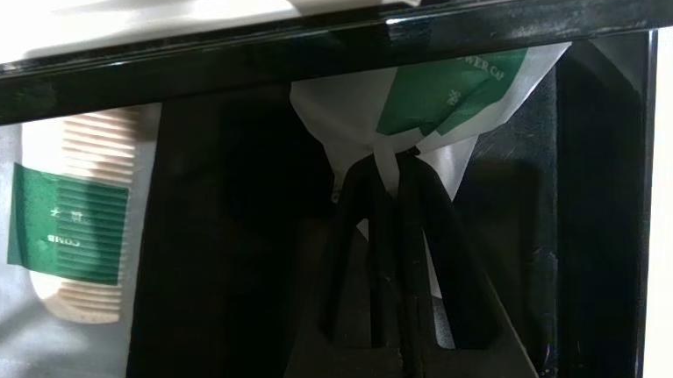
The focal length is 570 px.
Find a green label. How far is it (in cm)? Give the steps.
Location: (67, 210)
Edge pixels: (11, 216), (123, 233)
Size in the image = √((123 − 11)² + (233 − 216)²) = 113 px
Real size ≈ 2.9 cm
Depth = focal length × real size ÷ size in the image = 570 × 2.9 ÷ 113 = 14.6 cm
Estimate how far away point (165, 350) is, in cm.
16.2
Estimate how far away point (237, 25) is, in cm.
8.9
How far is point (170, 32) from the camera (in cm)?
8.9
